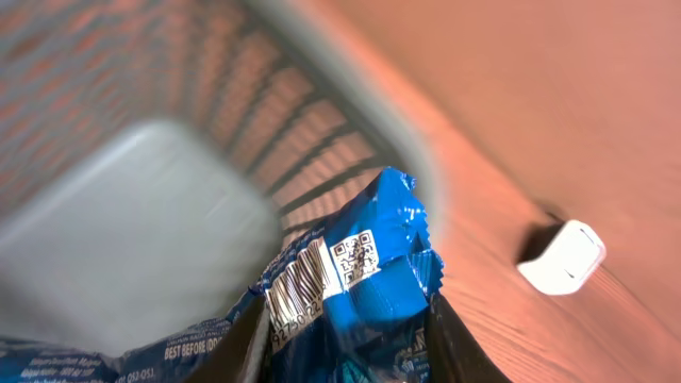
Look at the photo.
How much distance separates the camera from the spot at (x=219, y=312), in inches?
15.5 inches
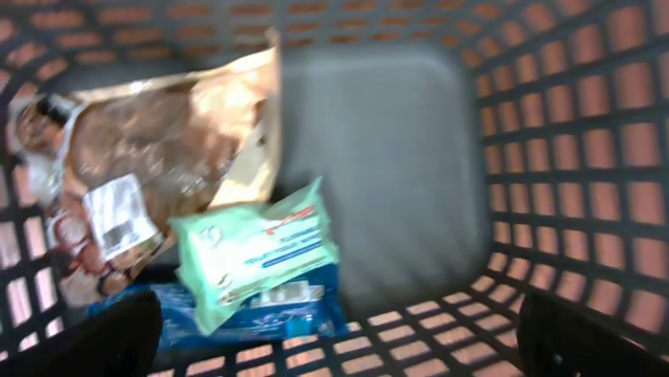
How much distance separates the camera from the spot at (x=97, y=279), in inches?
8.5 inches
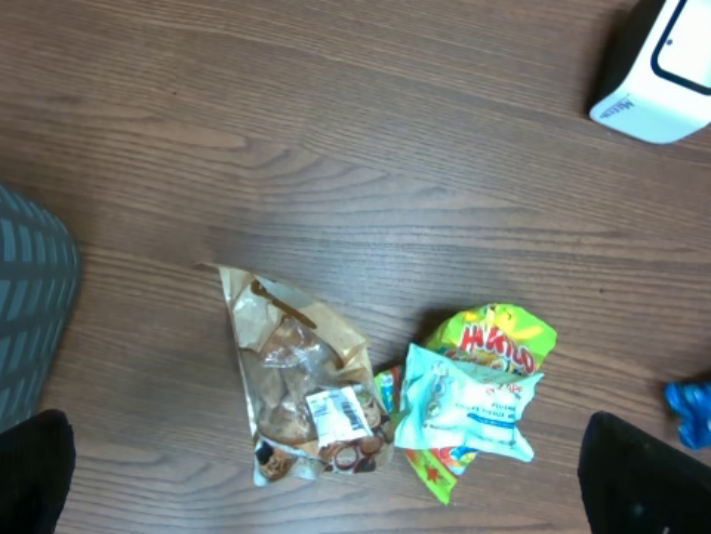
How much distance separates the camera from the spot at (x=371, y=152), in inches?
17.4 inches
